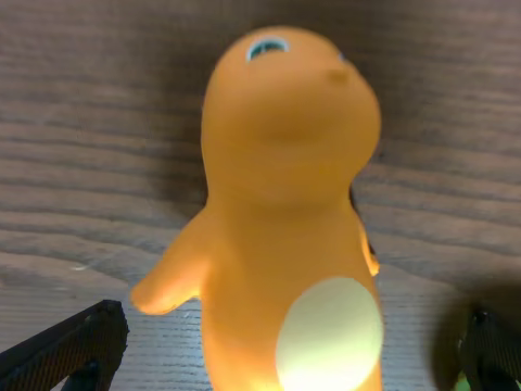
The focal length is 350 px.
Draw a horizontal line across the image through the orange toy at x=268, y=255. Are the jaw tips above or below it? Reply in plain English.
In the image, the jaw tips are below the orange toy at x=268, y=255.
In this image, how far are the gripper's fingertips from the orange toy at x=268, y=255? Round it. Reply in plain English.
The separation between the fingertips and the orange toy at x=268, y=255 measures 2 centimeters.
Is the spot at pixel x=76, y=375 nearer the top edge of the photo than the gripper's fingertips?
No.
